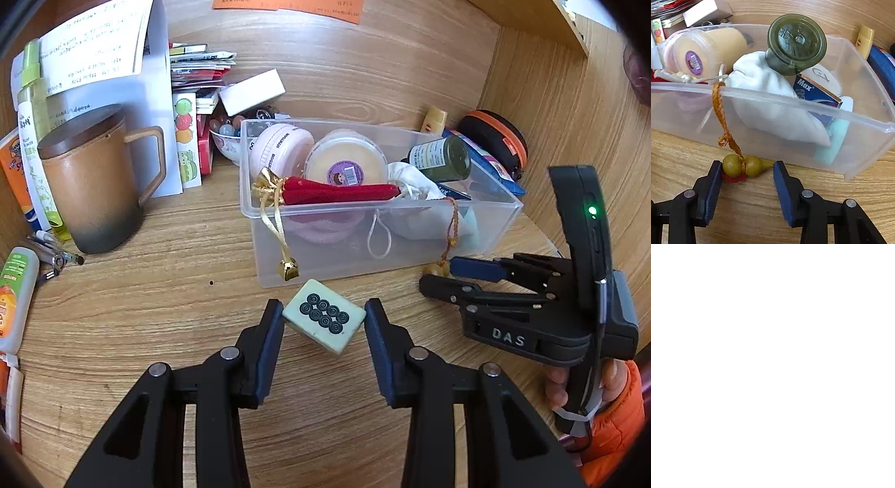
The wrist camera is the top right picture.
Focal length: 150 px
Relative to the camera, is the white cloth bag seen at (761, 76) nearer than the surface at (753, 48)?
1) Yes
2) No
1
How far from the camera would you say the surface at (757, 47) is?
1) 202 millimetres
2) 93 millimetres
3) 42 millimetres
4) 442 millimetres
1
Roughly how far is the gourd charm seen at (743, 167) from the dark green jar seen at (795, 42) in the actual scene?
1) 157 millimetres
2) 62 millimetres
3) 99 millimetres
3
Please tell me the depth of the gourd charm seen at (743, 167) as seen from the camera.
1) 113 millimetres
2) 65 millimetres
1
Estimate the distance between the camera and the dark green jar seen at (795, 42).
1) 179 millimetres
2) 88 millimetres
2
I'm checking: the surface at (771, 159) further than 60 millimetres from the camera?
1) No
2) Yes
2
